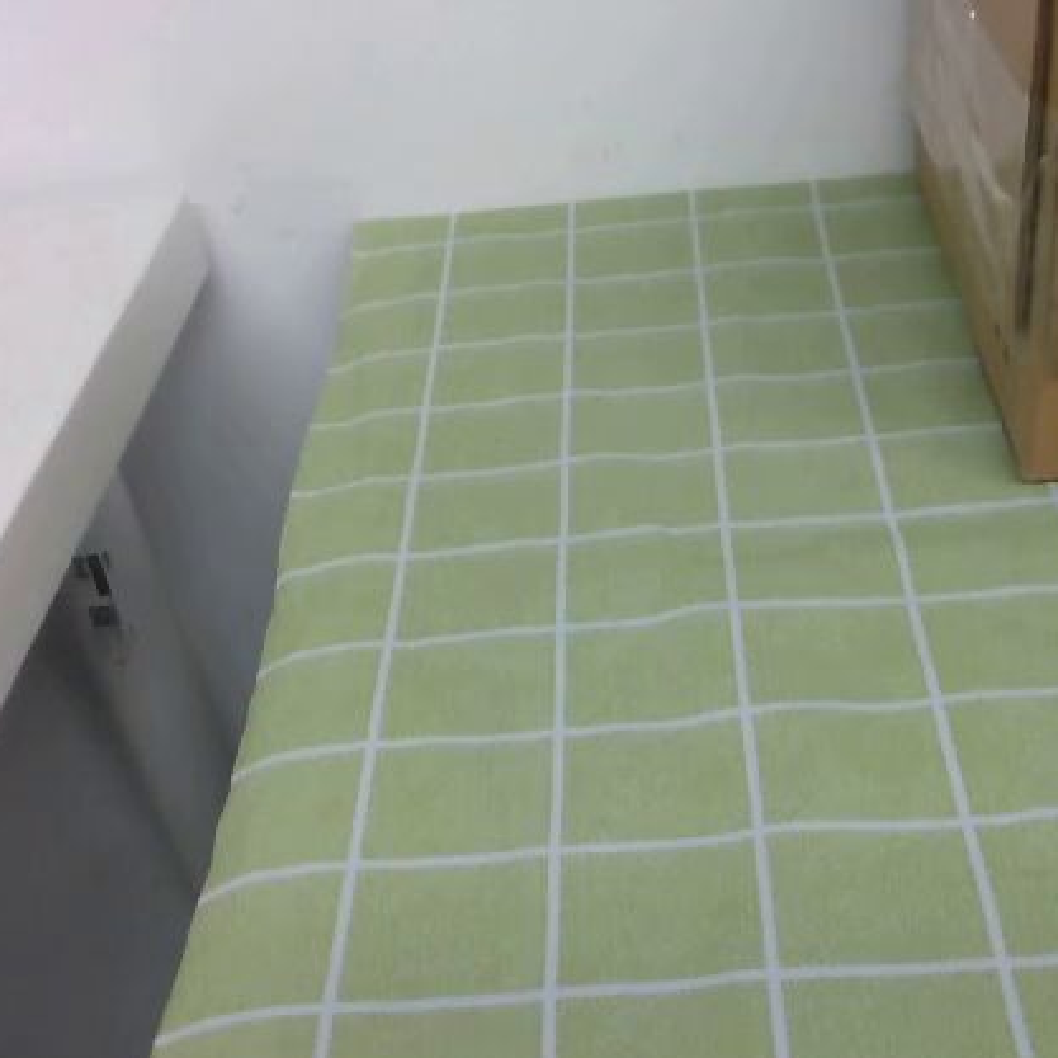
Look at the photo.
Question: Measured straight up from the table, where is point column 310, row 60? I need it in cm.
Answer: 6.8

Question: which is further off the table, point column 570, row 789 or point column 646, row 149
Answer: point column 646, row 149

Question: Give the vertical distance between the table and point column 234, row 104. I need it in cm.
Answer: 5.3

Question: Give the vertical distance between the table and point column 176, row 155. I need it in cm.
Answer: 3.5

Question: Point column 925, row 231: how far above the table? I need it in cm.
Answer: 0.0

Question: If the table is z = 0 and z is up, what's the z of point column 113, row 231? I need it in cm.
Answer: 1.9

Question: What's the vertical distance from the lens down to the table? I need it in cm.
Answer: 27.1

